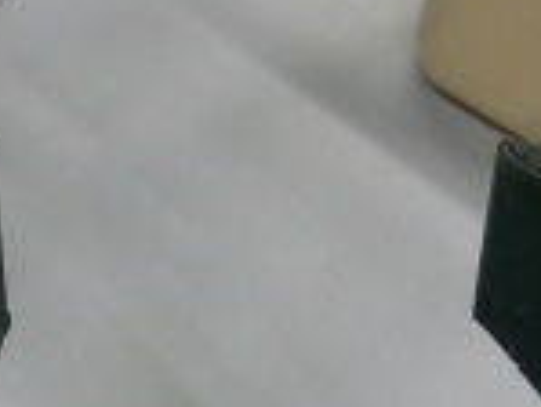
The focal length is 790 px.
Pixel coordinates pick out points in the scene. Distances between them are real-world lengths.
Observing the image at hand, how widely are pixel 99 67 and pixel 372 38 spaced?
0.083m

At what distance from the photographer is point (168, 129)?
0.214 m

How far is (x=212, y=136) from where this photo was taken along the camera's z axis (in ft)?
0.700

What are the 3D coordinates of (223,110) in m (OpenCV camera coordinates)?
(-0.014, -0.026, 0.220)

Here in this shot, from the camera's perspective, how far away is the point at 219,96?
22.4cm

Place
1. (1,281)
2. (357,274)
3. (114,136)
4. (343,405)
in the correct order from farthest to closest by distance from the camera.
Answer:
(114,136) > (357,274) > (343,405) > (1,281)

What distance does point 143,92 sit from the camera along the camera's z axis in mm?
222

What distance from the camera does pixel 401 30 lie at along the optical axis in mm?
250

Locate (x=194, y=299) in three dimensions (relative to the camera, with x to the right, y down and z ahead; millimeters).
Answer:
(-18, 22, 180)

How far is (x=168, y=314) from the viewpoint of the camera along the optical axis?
177mm

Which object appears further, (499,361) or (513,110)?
(513,110)

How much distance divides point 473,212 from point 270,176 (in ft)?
0.171

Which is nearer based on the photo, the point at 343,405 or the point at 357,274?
the point at 343,405

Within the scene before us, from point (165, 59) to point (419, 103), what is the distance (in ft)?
0.244

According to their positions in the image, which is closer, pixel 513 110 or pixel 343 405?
pixel 343 405

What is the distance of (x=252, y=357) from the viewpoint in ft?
0.565

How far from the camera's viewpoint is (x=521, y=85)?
0.675 feet

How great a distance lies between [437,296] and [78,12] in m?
0.139

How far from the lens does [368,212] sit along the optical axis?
0.664 feet

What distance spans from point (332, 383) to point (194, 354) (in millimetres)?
30

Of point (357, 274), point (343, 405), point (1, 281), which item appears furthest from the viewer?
point (357, 274)

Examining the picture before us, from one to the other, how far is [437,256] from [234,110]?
0.068 m

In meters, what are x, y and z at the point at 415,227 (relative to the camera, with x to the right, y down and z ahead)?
(0.035, 0.006, 0.201)
